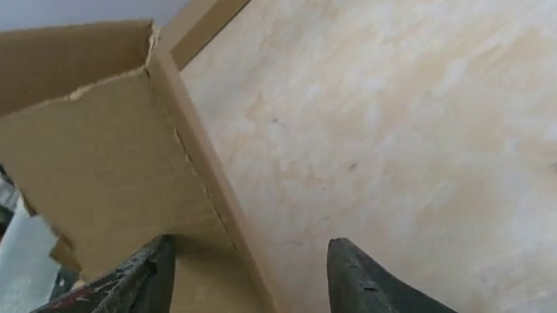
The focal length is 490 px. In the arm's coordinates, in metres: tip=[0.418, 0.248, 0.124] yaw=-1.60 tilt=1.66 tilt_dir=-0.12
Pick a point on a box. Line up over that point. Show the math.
Box: at (97, 133)
Spot straight below the gripper: (245, 248)
Error right in the picture ≈ -0.002 m
Error up in the picture ≈ 0.009 m
Picture right, in the arm's axes = (cos(yaw), sin(yaw)) = (cos(-1.60), sin(-1.60)) = (-0.029, -1.000)
Picture up, in the arm's axes = (-sin(yaw), cos(yaw)) = (1.000, -0.029)
Move = error right · picture right + error up · picture up = -0.002 · (-0.029, -1.000) + 0.009 · (1.000, -0.029) = (0.009, 0.002) m
New position = tip + move = (0.418, 0.248) + (0.009, 0.002) = (0.427, 0.250) m
Distance to move = √(0.009² + 0.002²) = 0.009 m
Lined up to begin with (within 0.02 m)? 0.009 < 0.02, so yes
